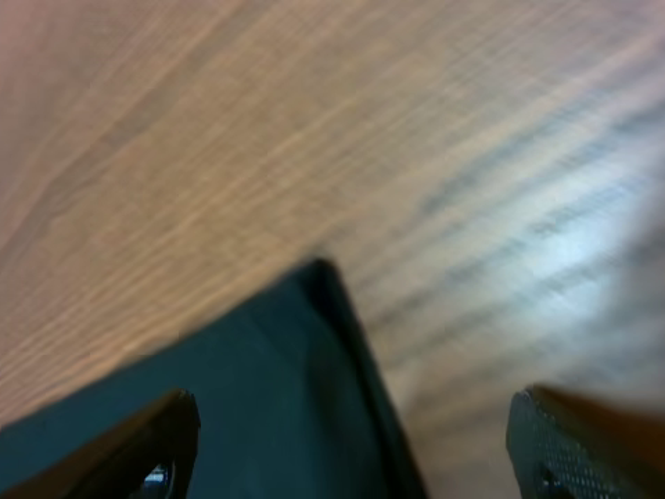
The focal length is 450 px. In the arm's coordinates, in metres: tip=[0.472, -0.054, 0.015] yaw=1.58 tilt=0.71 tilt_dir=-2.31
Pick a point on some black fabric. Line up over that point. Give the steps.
Black fabric: pixel (302, 438)
Going straight down, the gripper lands at: (403, 385)
Error right in the picture ≈ -0.034 m
Error up in the picture ≈ -0.022 m
Picture right, in the arm's axes = (cos(yaw), sin(yaw)) = (cos(1.58), sin(1.58)) = (-0.009, 1.000)
Picture up, in the arm's axes = (-sin(yaw), cos(yaw)) = (-1.000, -0.009)
Move = error right × picture right + error up × picture up = -0.034 × (-0.009, 1.000) + (-0.022) × (-1.000, -0.009) = (0.022, -0.034) m
Target = tip + move = (0.472, -0.054) + (0.022, -0.034) = (0.494, -0.088) m
Distance to move = √(0.022² + (-0.034)²) = 0.040 m
Lined up already (within 0.02 m)? 0.040 ≥ 0.02, so no
